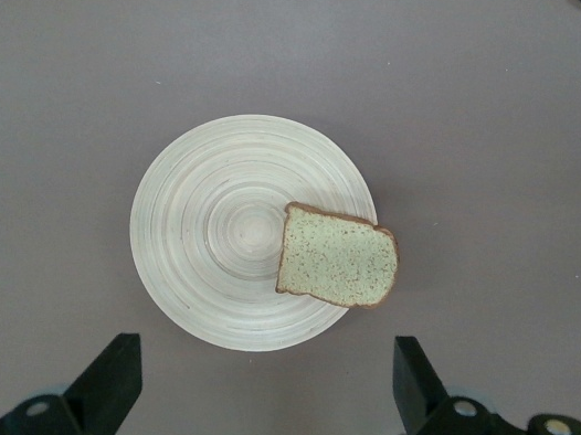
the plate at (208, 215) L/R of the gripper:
left
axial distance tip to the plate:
375 mm
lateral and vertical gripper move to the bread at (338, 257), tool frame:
right by 60 mm, down by 58 mm
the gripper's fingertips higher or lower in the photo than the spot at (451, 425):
higher
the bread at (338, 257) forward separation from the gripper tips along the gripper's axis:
343 mm
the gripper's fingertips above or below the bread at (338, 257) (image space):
below
